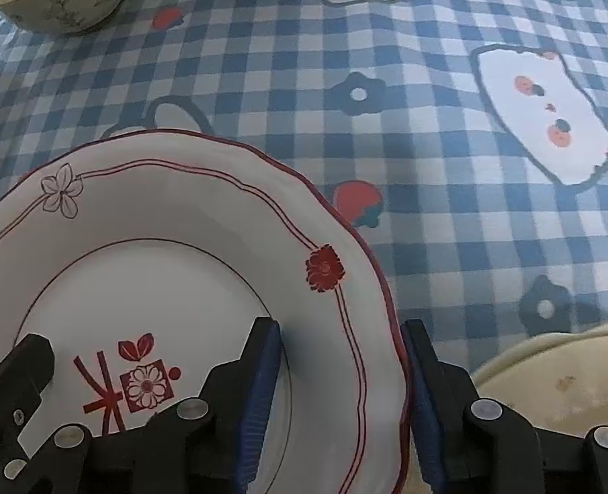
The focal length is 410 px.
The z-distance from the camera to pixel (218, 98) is 8.2 in.
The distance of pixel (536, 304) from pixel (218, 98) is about 7.5 in.
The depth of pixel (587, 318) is 6.3 in.
